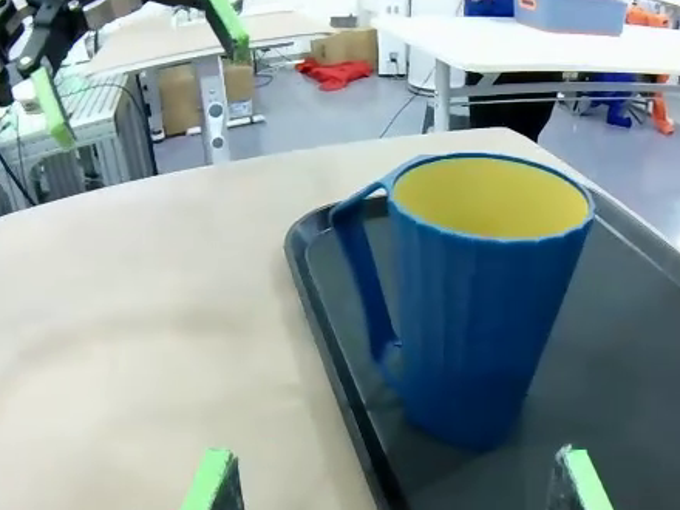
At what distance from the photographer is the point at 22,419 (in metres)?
0.282

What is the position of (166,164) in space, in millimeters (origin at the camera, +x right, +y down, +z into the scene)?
(-891, -470, 2755)

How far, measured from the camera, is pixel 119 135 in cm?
135.7

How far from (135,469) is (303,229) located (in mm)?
218

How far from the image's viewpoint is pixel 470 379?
0.721 ft

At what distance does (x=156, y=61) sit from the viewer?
48.54 inches

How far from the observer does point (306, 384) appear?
11.66 inches

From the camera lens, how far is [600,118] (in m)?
3.298

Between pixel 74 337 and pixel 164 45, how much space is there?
120.7 cm

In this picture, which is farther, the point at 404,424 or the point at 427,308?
the point at 404,424

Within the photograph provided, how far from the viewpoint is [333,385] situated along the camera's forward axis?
0.279 m

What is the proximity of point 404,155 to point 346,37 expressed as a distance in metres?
3.869

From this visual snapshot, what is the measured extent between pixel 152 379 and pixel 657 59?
1.205 meters

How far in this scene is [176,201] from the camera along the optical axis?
49.9 centimetres

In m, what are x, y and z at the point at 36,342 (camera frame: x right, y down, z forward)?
(-0.208, 0.054, 0.340)

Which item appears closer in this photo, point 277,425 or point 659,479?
point 659,479

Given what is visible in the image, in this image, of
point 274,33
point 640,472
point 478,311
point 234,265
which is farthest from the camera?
point 274,33

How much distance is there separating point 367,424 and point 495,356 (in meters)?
0.084

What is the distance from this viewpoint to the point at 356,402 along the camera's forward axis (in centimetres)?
27.3

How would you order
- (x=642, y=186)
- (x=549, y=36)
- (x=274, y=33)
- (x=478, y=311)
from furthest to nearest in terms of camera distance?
(x=642, y=186), (x=274, y=33), (x=549, y=36), (x=478, y=311)

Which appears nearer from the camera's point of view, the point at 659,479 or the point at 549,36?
the point at 659,479

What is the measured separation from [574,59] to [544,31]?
0.319 m

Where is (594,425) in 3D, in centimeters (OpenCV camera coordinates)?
(12.7, 8.5, 25.1)
